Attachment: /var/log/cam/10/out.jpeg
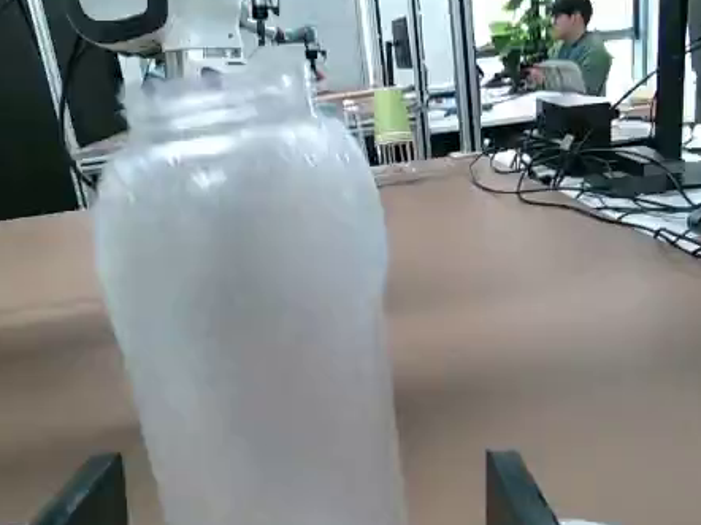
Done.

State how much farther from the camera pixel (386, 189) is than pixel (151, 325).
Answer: 992 millimetres
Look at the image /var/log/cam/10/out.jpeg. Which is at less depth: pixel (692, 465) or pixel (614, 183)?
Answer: Pixel (692, 465)
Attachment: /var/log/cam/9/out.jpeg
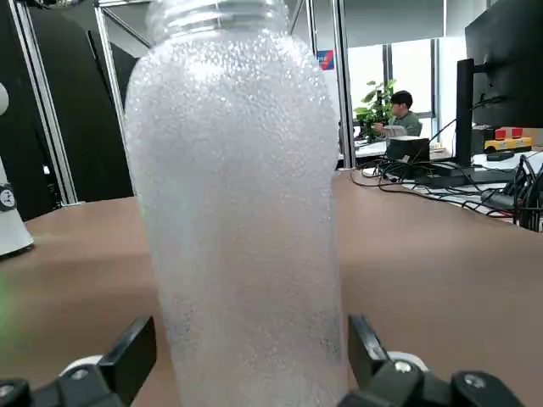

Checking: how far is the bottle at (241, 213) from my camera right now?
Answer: 113 millimetres
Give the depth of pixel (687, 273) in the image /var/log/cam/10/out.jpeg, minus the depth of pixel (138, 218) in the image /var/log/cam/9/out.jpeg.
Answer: -322 millimetres
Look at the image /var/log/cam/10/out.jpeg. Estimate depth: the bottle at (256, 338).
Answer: 161 millimetres
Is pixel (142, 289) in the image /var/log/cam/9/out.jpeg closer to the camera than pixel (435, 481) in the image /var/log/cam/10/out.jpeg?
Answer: No
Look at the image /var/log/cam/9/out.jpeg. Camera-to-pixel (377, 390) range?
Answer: 86 millimetres
